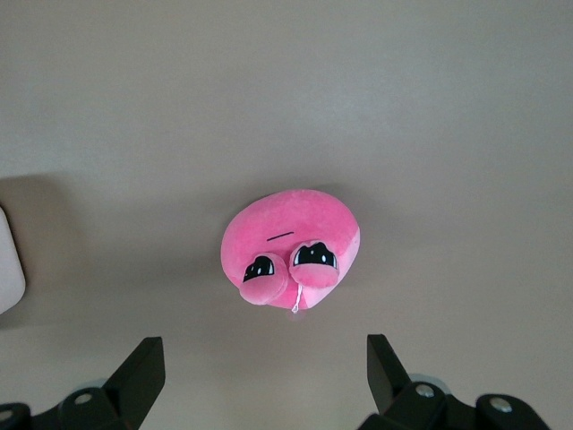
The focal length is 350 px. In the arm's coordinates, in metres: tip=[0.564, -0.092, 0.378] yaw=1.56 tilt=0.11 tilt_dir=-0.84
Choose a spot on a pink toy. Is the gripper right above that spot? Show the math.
Pink toy: pixel (289, 248)
Spot straight below the gripper: (294, 224)
Offset right in the picture ≈ -0.006 m
Offset up in the picture ≈ -0.025 m
Picture right, in the arm's axes = (cos(yaw), sin(yaw)) = (cos(1.56), sin(1.56)) = (0.011, 1.000)
Picture up, in the arm's axes = (-sin(yaw), cos(yaw)) = (-1.000, 0.011)
Move = offset right · picture right + offset up · picture up = -0.006 · (0.011, 1.000) + (-0.025) · (-1.000, 0.011) = (0.025, -0.006) m
Goal = tip + move = (0.564, -0.092) + (0.025, -0.006) = (0.589, -0.098) m
Length of the move = √(0.025² + (-0.006)²) = 0.026 m
Lined up (within 0.02 m)? 0.026 ≥ 0.02, so no
